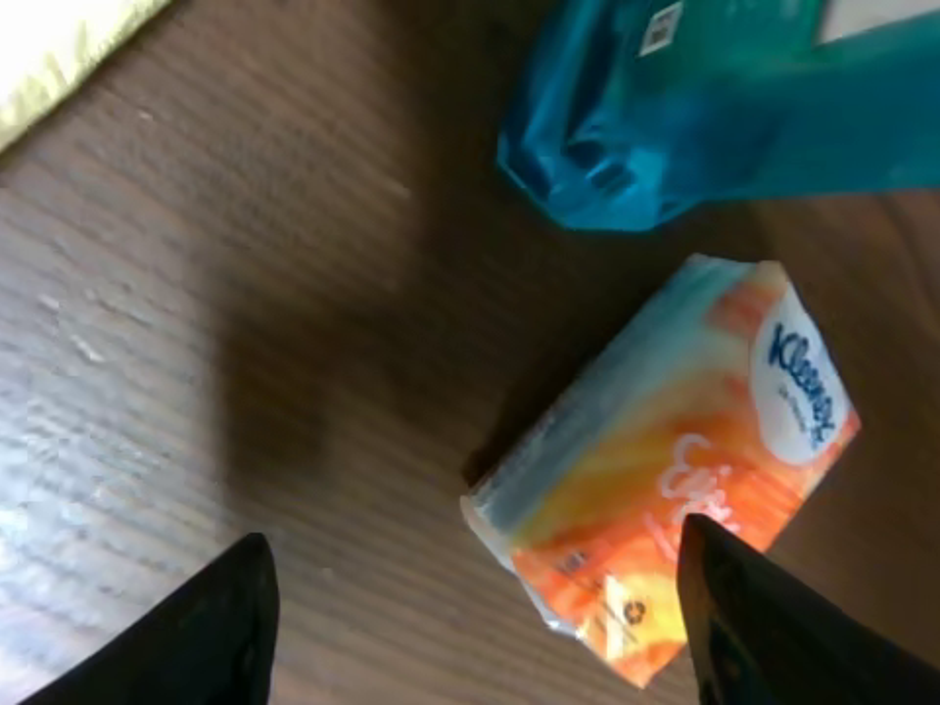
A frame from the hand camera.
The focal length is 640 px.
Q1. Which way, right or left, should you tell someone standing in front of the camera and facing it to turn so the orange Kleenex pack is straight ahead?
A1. left

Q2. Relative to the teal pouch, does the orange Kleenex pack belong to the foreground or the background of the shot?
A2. the background

